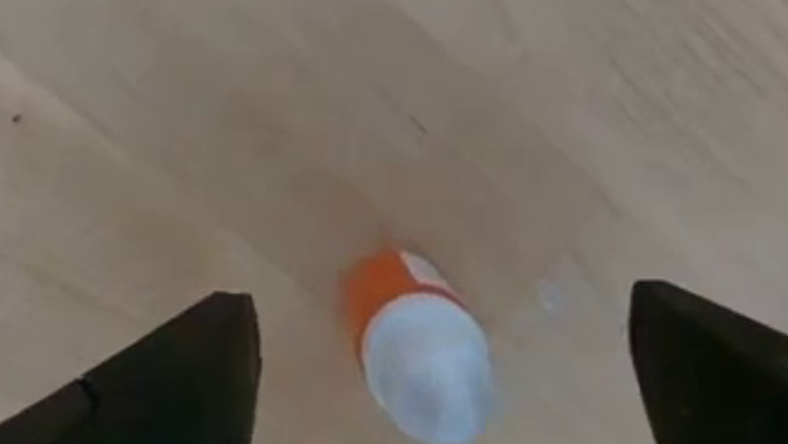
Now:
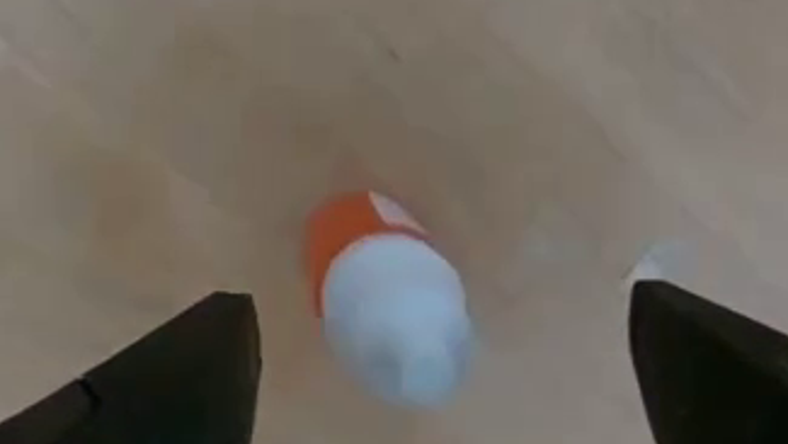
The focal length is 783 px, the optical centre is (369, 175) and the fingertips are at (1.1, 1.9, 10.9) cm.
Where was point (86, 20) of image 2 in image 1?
[150, 98]
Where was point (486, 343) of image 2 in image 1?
[504, 386]
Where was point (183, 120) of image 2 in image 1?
[234, 185]
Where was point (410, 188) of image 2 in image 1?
[433, 243]
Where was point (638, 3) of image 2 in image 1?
[636, 79]
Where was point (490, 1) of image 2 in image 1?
[502, 76]
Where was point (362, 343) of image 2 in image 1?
[397, 389]
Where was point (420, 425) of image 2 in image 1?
out of view
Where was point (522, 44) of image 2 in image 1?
[531, 115]
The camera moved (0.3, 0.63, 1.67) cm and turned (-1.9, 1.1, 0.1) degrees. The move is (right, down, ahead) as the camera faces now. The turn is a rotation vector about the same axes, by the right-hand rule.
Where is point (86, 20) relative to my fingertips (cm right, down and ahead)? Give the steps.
In image 1: (150, 98)
Lens distortion: small
Without the rotation = (150, 98) rotated by (1.9, -1.1, -0.1) degrees = (133, 72)
Disparity in y = 72 - 20 = 52 px
Pixels from centre = 72 - 175 = -103 px
Depth = (focal length · move down - pixels from centre · move ahead) / disparity = (783 · 0.63 - (-103) · 1.67) / 52 = (493.29 - (-172.01)) / 52 = 665.3 / 52 = 12.8 cm
Right of the camera = (x - centre x) · depth / focal length = (86 - 369) · 12.8 / 783 = -4.6 cm
Down from the camera = (y - centre y) · depth / focal length = (20 - 175) · 12.8 / 783 = -2.5 cm
From the fingertips = (right, down, depth) - fingertips = (-4.6, -2.5, 12.8) - (1.1, 1.9, 10.9) = (-5.7, -4.4, 1.9) cm
Is that point where the fingertips would close? no
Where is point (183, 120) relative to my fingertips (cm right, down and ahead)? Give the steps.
In image 1: (234, 185)
Lens distortion: small
Without the rotation = (234, 185) rotated by (1.9, -1.1, -0.1) degrees = (218, 159)
Disparity in y = 159 - 120 = 39 px
Pixels from centre = 159 - 175 = -16 px
Depth = (focal length · move down - pixels from centre · move ahead) / disparity = (783 · 0.63 - (-16) · 1.67) / 39 = (493.29 - (-26.72)) / 39 = 520.01 / 39 = 13.3 cm
Right of the camera = (x - centre x) · depth / focal length = (183 - 369) · 13.3 / 783 = -3.2 cm
Down from the camera = (y - centre y) · depth / focal length = (120 - 175) · 13.3 / 783 = -0.9 cm
From the fingertips = (right, down, depth) - fingertips = (-3.2, -0.9, 13.3) - (1.1, 1.9, 10.9) = (-4.3, -2.8, 2.4) cm
Is that point where the fingertips would close? no
